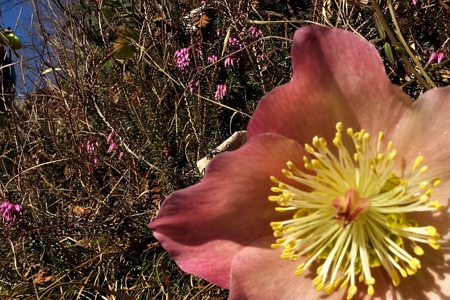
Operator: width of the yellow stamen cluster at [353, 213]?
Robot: roughly 3.2 cm
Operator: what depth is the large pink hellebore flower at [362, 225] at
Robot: roughly 11.7 cm
